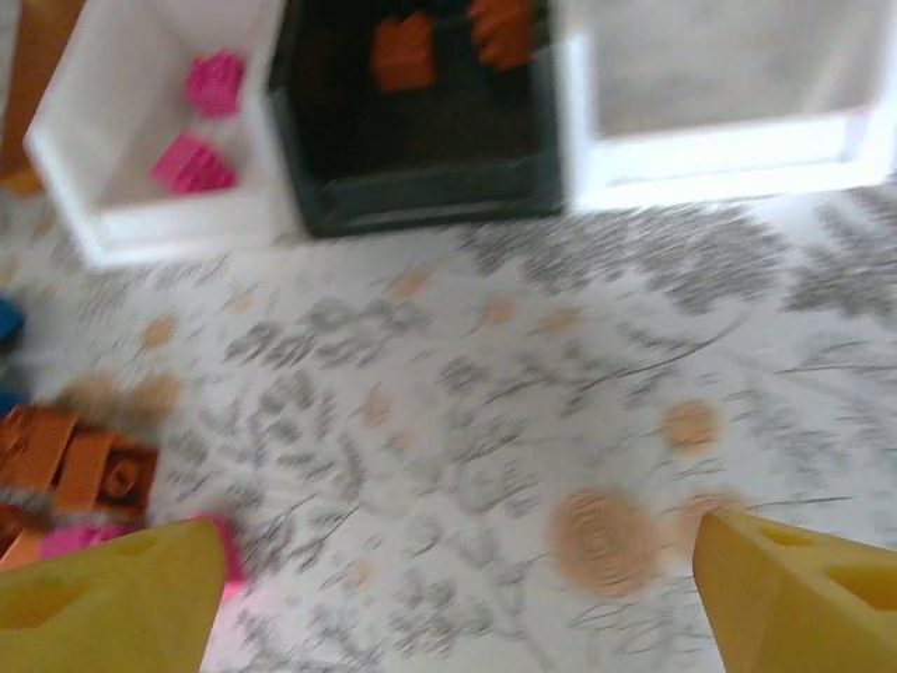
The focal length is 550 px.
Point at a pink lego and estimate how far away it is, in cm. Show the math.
Pixel: (216, 76)
Edges: (208, 116), (220, 52)
Apparent size = √((220 - 208)² + (116 - 52)²) = 65 px
Actual size ≈ 3.9 cm
Distance = focal length × actual size / apparent size = 550 × 3.9 / 65 = 33.0 cm
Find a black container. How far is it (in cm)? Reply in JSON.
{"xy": [453, 125], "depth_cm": 29.5}
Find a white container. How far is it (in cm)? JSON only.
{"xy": [114, 108], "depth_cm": 28.9}
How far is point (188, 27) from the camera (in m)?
0.337
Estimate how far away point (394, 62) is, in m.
0.299
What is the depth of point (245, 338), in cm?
27.5
